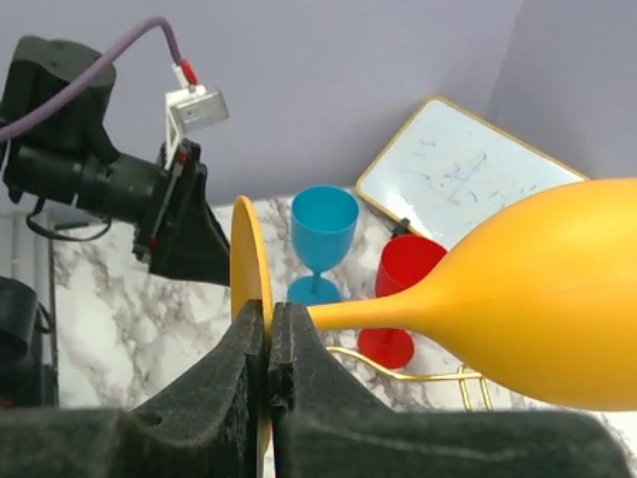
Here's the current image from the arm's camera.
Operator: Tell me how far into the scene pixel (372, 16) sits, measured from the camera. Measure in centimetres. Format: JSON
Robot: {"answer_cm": 79}
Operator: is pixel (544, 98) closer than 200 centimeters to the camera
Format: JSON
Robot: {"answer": true}
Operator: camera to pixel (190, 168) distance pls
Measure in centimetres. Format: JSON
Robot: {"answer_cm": 44}
